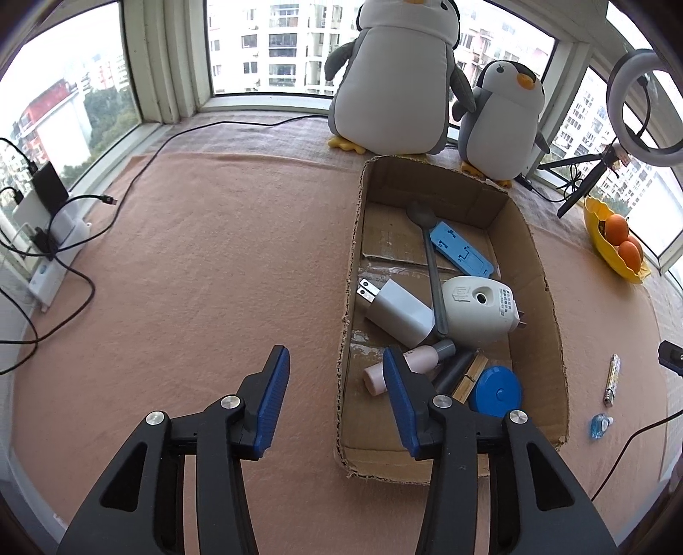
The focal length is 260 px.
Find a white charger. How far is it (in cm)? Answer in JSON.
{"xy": [397, 310], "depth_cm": 17.5}
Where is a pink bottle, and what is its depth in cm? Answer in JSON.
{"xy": [422, 359], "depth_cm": 17.1}
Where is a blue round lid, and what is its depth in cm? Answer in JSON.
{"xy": [495, 391], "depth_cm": 16.5}
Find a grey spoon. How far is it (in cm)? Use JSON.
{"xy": [431, 261], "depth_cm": 21.4}
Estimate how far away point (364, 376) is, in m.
0.17
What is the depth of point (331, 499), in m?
0.14
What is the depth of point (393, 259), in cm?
23.4
